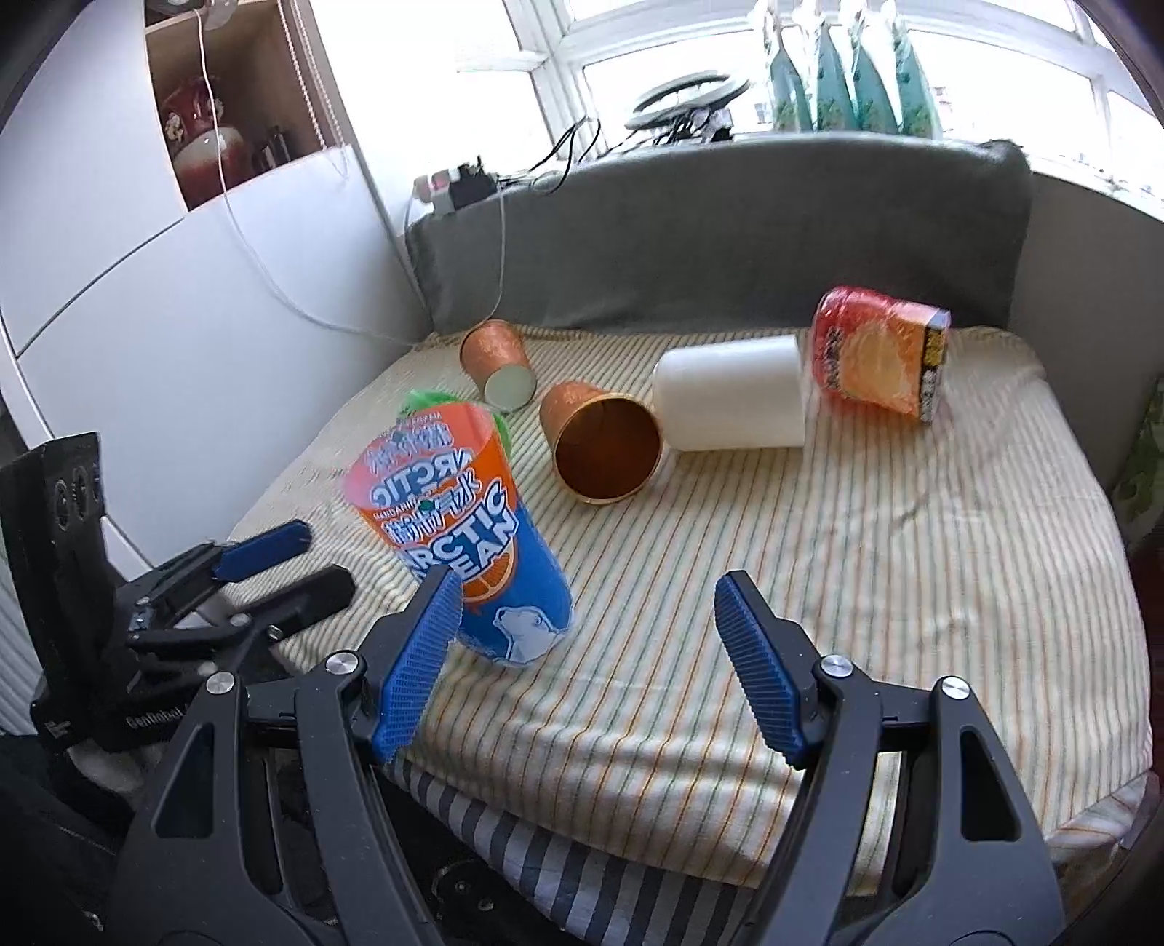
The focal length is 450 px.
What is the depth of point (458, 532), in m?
0.15
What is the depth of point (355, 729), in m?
0.06
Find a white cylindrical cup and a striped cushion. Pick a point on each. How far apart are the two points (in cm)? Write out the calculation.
White cylindrical cup: pixel (729, 395), depth ≈ 25.3 cm
Striped cushion: pixel (959, 543), depth ≈ 17.4 cm
Gap in the image plane ≈ 14.2 cm
Depth gap = 25.3 - 17.4 = 7.9 cm
Straight-line distance = √(gap in the image plane² + depth gap²) = √(14.2² + 7.9²) = 16.2 cm
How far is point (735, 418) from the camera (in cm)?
25.6
